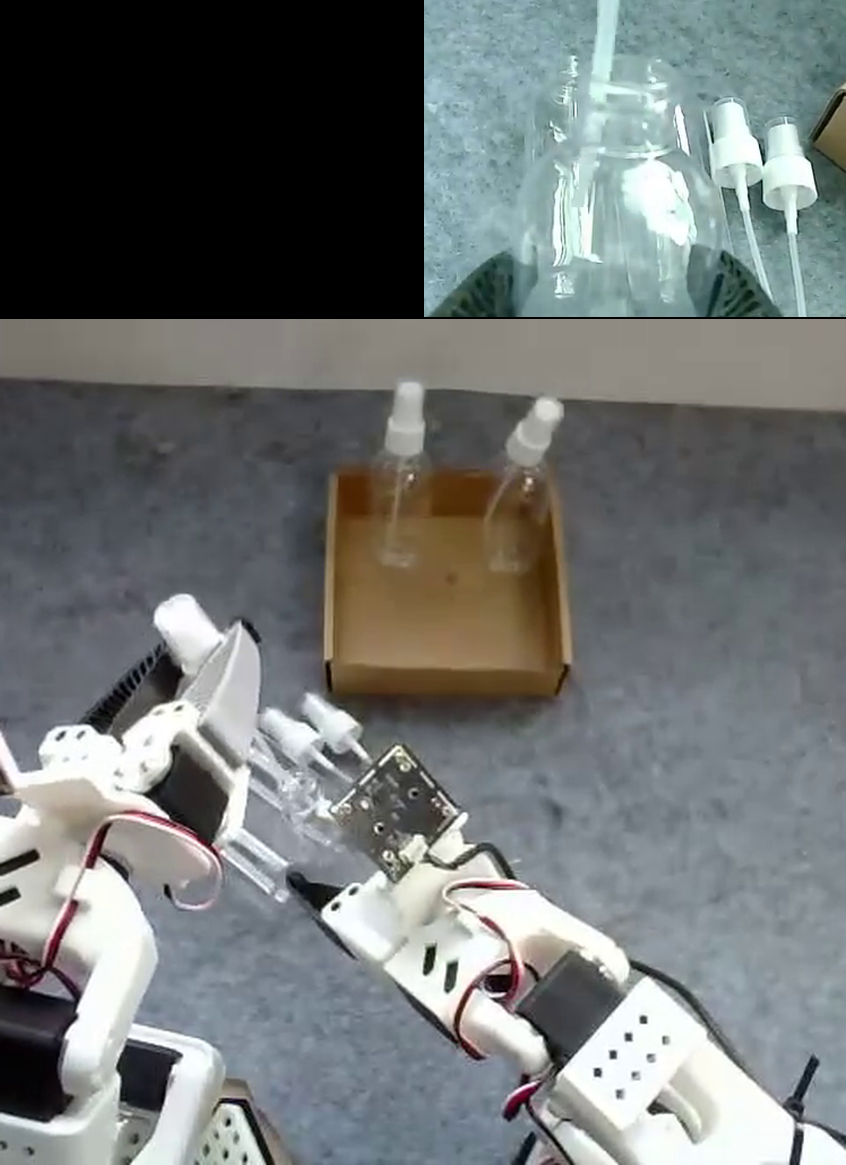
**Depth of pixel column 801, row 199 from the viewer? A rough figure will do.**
227 mm

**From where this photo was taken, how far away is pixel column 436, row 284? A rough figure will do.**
214 mm

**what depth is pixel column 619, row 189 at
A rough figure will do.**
120 mm

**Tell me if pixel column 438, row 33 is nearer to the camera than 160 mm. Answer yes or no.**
no

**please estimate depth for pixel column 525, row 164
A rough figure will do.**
245 mm

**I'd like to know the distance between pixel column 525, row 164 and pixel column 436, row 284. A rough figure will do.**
66 mm

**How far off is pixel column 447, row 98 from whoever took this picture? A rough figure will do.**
263 mm

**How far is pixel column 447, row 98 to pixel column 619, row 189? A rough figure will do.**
175 mm

